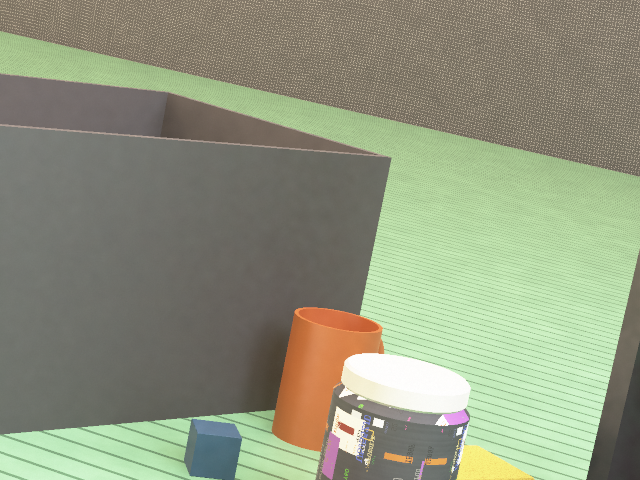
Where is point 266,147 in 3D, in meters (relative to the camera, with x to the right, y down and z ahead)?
(-0.042, -0.072, 1.208)

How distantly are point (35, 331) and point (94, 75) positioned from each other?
300.2cm

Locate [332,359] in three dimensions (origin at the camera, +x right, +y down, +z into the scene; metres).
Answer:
(0.010, 0.092, 1.189)

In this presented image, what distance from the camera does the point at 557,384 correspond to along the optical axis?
1584mm

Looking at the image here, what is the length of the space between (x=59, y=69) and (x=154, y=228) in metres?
2.94

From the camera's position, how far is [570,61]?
4.26 metres

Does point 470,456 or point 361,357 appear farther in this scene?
point 470,456

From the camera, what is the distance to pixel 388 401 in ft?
3.10

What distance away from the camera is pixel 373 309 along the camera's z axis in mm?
1776

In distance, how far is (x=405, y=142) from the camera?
3.87 m

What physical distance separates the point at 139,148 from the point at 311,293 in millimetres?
236

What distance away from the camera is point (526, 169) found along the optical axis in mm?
3792

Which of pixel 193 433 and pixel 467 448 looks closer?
pixel 193 433

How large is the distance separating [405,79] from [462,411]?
351.6 cm

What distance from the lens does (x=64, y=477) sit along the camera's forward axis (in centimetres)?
103.5

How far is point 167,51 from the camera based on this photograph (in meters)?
4.71

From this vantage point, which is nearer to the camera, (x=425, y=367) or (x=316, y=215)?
(x=425, y=367)
